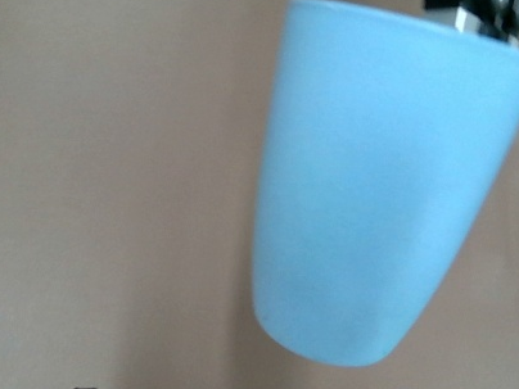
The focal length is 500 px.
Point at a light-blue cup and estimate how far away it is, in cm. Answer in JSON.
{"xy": [398, 109], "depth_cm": 17.3}
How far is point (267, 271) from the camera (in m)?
0.228
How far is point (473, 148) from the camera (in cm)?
17.9
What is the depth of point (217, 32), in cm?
59.5
